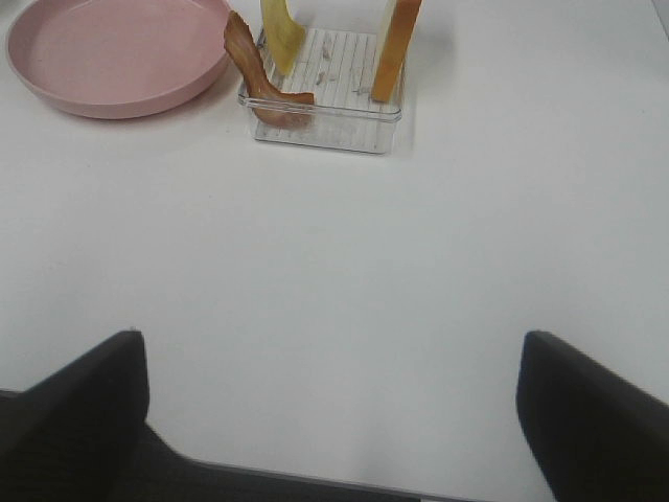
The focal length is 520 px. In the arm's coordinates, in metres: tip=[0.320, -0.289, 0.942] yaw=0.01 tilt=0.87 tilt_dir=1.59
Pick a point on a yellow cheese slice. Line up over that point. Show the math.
Yellow cheese slice: at (284, 33)
Where the gripper would land: (331, 462)
Offset right in the image ≈ -0.042 m
Offset up in the image ≈ 0.372 m
Image right, in the arm's axes = (cos(yaw), sin(yaw)) = (cos(0.01), sin(0.01)) = (1.000, 0.010)
Image up, in the arm's axes = (-sin(yaw), cos(yaw)) = (-0.010, 1.000)
Move = offset right × image right + offset up × image up = -0.042 × (1.000, 0.010) + 0.372 × (-0.010, 1.000) = (-0.046, 0.372) m
Target = tip + move = (0.320, -0.289) + (-0.046, 0.372) = (0.274, 0.083) m
Length of the move = √((-0.046)² + 0.372²) = 0.375 m
Lined up already (within 0.02 m)? 0.375 ≥ 0.02, so no
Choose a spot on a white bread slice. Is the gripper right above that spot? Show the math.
White bread slice: at (387, 63)
Where the gripper would land: (331, 462)
Offset right in the image ≈ 0.049 m
Offset up in the image ≈ 0.311 m
Image right, in the arm's axes = (cos(yaw), sin(yaw)) = (cos(0.01), sin(0.01)) = (1.000, 0.010)
Image up, in the arm's axes = (-sin(yaw), cos(yaw)) = (-0.010, 1.000)
Move = offset right × image right + offset up × image up = 0.049 × (1.000, 0.010) + 0.311 × (-0.010, 1.000) = (0.046, 0.311) m
Target = tip + move = (0.320, -0.289) + (0.046, 0.311) = (0.366, 0.022) m
Length of the move = √(0.046² + 0.311²) = 0.314 m
Lined up (within 0.02 m)? 0.314 ≥ 0.02, so no
